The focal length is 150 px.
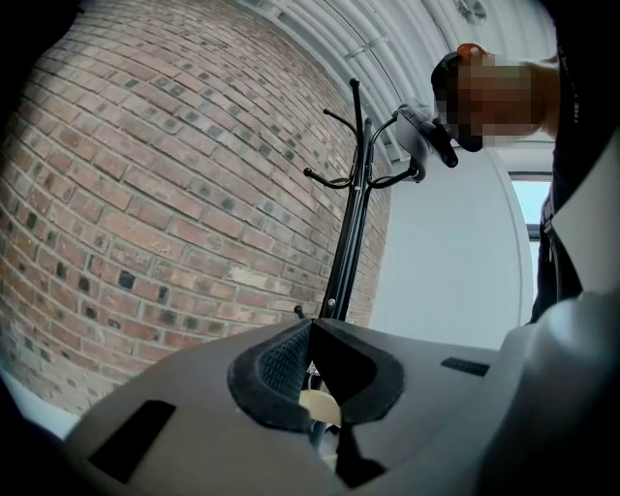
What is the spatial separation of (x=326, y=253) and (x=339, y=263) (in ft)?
1.329

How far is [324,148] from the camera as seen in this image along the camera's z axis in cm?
65.6

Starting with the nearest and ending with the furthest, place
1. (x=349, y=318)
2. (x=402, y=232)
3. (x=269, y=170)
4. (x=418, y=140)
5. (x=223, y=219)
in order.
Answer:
(x=418, y=140) → (x=223, y=219) → (x=269, y=170) → (x=349, y=318) → (x=402, y=232)

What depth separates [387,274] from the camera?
3.695 feet

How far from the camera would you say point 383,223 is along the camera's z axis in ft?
3.884

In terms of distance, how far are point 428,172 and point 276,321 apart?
1779mm

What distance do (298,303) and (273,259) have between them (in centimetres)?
21.9

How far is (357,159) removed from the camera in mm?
315

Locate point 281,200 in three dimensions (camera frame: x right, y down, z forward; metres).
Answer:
(-0.106, -0.172, 0.507)

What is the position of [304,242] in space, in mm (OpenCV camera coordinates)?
(-25, -20, 588)

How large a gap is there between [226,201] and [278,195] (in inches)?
7.23

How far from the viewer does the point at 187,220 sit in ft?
1.023

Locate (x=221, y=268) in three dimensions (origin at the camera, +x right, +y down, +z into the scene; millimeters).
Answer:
(-255, 61, 378)

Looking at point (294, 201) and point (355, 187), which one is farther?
point (294, 201)

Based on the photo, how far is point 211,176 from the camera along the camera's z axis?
34.5cm

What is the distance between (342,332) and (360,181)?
325 millimetres

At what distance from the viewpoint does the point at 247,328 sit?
42.6cm

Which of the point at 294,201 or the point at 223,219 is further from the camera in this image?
the point at 294,201

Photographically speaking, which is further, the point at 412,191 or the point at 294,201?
the point at 412,191

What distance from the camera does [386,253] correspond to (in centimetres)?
120.0

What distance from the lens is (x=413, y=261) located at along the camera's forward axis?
1.035m

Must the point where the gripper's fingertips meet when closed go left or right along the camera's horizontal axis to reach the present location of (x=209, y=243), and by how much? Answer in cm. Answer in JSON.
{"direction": "left", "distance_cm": 28.5}

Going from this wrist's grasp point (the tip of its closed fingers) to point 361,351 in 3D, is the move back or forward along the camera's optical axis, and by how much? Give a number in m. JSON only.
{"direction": "back", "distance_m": 0.050}

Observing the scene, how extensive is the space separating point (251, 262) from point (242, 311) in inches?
6.36

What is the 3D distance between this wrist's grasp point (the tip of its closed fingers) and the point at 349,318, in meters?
0.865

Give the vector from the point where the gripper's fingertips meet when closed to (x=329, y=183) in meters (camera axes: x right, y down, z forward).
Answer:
(0.038, -0.210, 0.228)

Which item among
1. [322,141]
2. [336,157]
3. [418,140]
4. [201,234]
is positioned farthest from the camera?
[336,157]
